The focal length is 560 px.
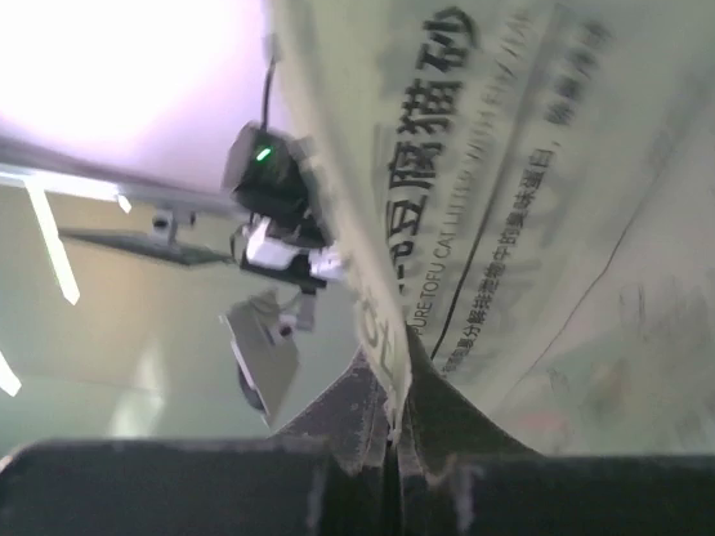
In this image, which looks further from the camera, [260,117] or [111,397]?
[111,397]

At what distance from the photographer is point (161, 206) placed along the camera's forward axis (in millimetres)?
1014

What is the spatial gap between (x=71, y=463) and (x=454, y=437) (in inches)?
2.09

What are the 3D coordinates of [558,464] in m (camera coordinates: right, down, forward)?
(0.012, 0.012, 0.032)

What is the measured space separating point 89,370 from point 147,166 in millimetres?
1052

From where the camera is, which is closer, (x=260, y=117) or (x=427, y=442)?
(x=427, y=442)

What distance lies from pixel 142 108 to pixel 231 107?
0.469 feet

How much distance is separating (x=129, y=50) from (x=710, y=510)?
928 millimetres

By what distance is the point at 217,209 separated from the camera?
39.40 inches

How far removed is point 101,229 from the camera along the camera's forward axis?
1066 millimetres

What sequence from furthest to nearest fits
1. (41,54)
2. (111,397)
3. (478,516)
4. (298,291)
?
(111,397) → (298,291) → (41,54) → (478,516)

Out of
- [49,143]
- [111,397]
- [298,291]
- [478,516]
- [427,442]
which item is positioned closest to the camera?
[478,516]

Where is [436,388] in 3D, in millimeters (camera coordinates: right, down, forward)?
(14, 21, 98)

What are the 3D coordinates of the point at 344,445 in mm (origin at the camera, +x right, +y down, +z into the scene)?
(-2, 23, 74)

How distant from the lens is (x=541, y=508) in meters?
0.030

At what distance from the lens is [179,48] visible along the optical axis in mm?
814

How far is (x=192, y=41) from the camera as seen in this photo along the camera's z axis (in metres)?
0.805

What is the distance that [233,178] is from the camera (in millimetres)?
431

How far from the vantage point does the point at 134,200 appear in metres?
1.007

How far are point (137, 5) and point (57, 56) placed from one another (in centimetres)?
16.4

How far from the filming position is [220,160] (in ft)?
3.121

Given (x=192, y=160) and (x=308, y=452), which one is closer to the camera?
(x=308, y=452)

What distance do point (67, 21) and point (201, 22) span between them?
192 mm
